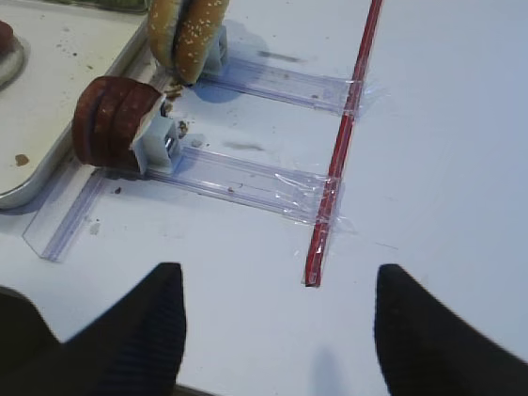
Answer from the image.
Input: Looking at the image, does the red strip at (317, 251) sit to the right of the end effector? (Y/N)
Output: Y
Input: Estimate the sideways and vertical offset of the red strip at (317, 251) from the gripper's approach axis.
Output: 2.6 centimeters right, 9.0 centimeters down.
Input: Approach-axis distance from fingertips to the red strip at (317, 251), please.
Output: 17.0 centimeters.
